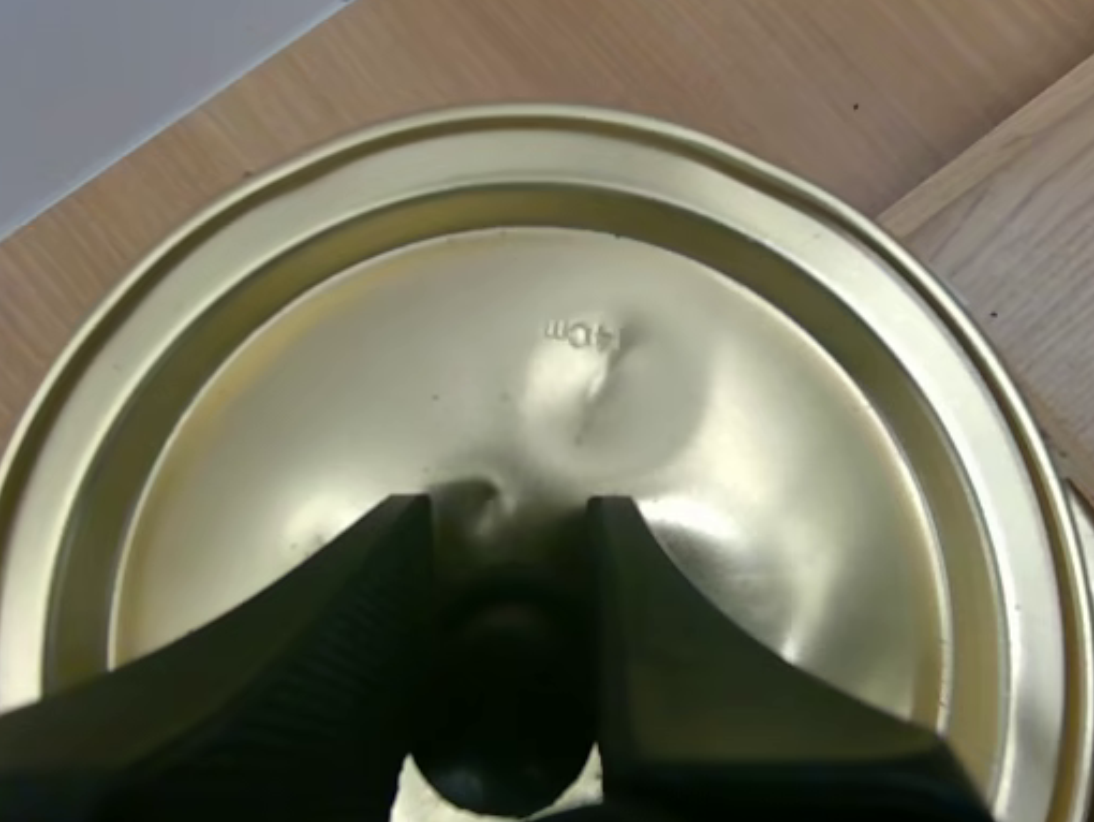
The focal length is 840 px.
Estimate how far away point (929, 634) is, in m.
0.13
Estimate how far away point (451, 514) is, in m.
0.14
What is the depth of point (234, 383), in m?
0.14
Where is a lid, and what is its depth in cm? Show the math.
Position in the image: (511, 312)
Endpoints: (43, 388), (1064, 504)
Apparent span = sqrt((1064 - 43)**2 + (504 - 388)**2) = 1028 px
Physical span ~ 16.3 cm
Depth = focal length * physical span / apparent span = 840 * 16.3 / 1028 = 13.3 cm
